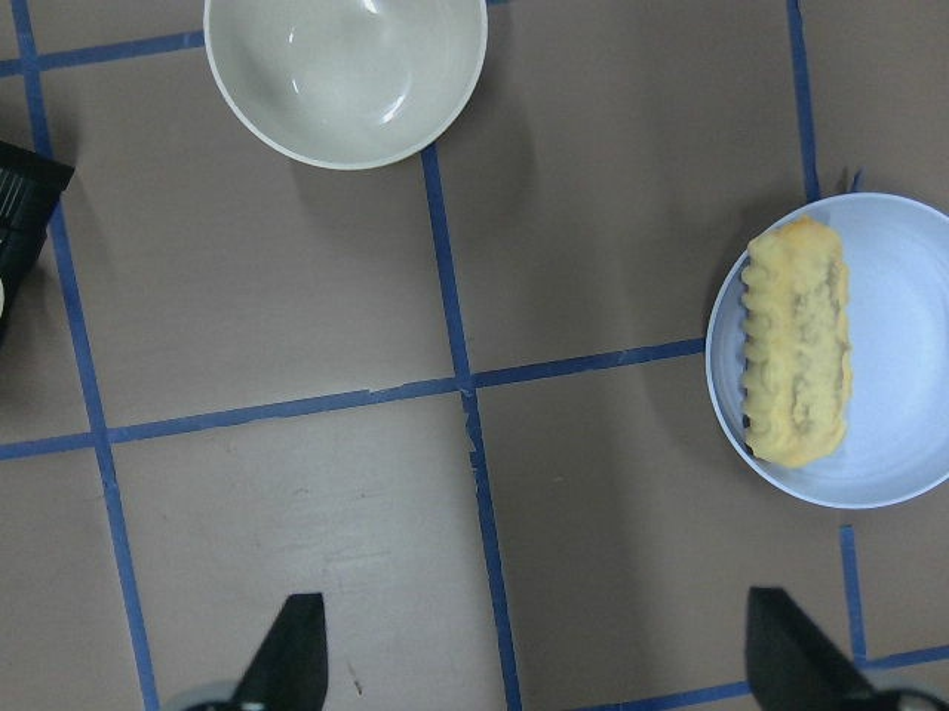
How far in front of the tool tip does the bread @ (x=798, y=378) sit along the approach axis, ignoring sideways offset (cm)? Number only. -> 24.6
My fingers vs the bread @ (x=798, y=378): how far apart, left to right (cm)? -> right: 17.6
